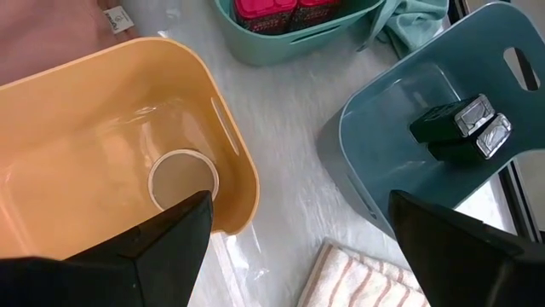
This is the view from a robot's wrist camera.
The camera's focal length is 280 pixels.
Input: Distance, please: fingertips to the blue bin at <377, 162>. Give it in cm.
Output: ~31.4 centimetres
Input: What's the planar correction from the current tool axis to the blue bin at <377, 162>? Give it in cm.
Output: right 13.5 centimetres, down 9.3 centimetres
